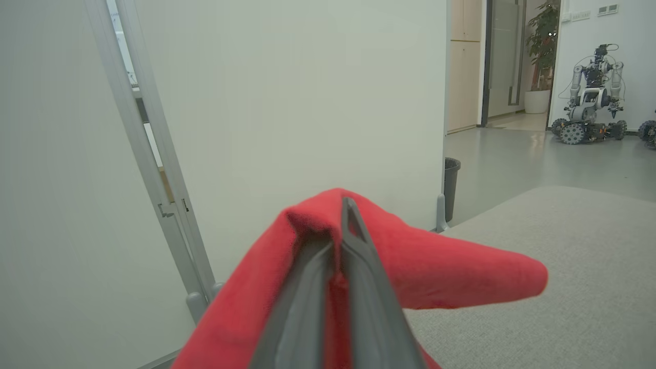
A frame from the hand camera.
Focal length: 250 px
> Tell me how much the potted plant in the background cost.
I can't tell from the photo how much the potted plant cost.
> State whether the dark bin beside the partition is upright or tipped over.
The dark bin is standing upright.
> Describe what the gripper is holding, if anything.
The gripper is holding a piece of red fabric.
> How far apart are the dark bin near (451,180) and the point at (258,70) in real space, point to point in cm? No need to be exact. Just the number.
101
